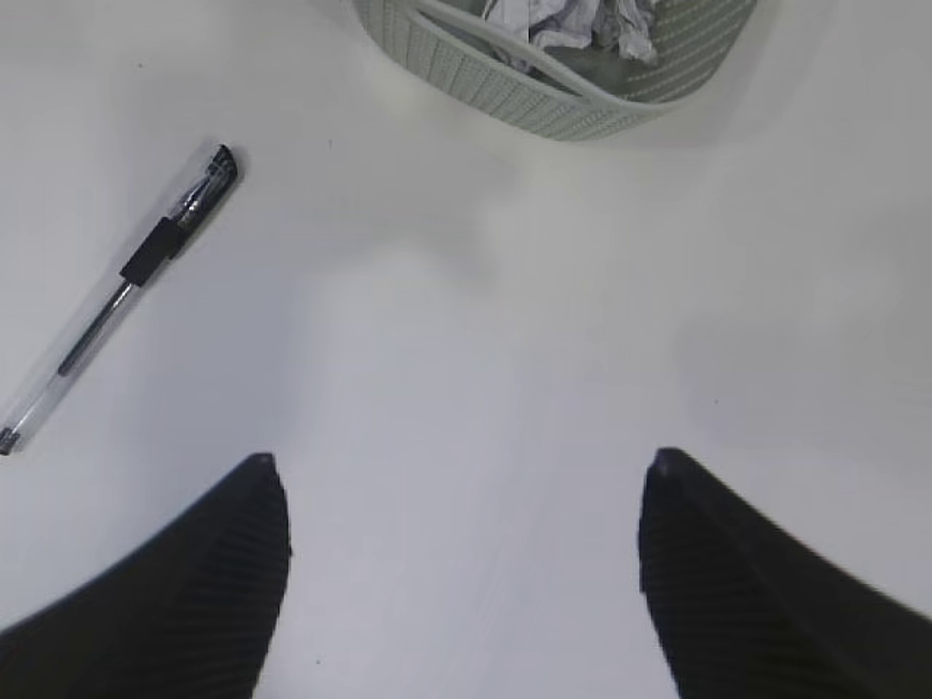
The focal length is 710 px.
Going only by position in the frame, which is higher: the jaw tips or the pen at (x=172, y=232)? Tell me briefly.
The pen at (x=172, y=232) is higher in the frame.
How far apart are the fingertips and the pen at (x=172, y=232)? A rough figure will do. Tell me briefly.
Around 22 cm to the pen at (x=172, y=232).
